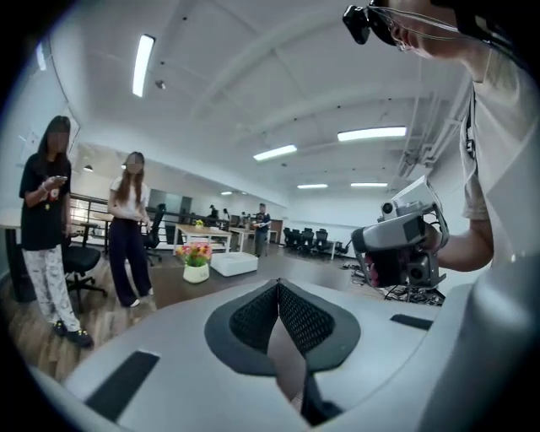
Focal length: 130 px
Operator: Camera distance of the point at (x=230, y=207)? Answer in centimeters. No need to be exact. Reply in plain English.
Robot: The point at (x=230, y=207) has a depth from the camera of 701 cm.
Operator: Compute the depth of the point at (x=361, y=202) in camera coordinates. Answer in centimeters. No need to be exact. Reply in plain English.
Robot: The z-distance from the camera to the point at (x=361, y=202) is 490 cm.
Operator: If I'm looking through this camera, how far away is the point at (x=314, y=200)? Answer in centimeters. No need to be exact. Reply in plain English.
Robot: From the lens, the point at (x=314, y=200) is about 610 cm away.
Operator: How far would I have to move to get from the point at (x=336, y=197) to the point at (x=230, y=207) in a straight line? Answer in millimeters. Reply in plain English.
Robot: The actual distance between the point at (x=336, y=197) and the point at (x=230, y=207) is close to 5530 mm.
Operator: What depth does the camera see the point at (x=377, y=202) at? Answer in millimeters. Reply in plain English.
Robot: Measured from the camera, the point at (x=377, y=202) is 4532 mm away.
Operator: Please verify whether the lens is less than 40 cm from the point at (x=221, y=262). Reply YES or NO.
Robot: NO
